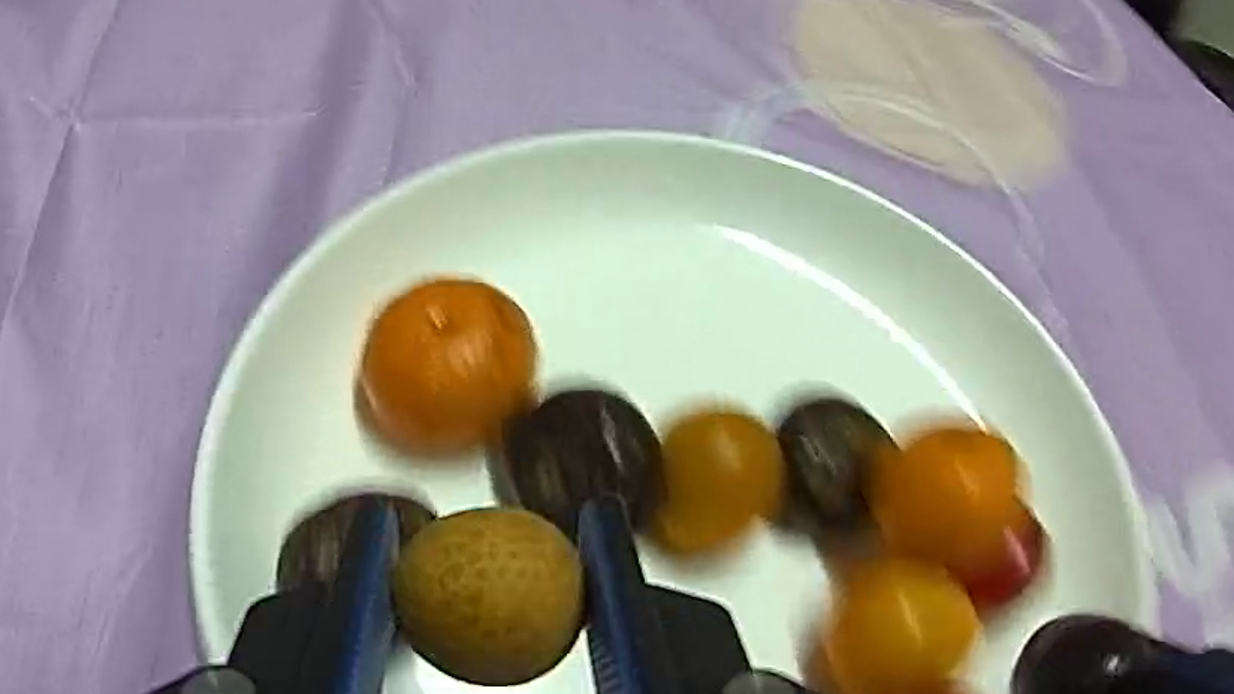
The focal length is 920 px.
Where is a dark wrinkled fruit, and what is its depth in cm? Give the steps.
Location: (578, 447)
Opposite edges: (499, 472), (661, 449)
Size in pixels = sqrt((661 - 499)**2 + (472 - 449)**2) = 164 px
Actual size ~ 4.0 cm
Distance = focal length * actual size / size in pixels = 920 * 4.0 / 164 = 22.4 cm
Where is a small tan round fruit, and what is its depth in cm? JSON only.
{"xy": [486, 590], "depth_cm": 11.0}
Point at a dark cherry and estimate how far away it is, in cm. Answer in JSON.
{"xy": [827, 434], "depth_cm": 22.7}
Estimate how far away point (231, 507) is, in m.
0.198
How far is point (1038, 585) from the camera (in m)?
0.207
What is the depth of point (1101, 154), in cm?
38.1
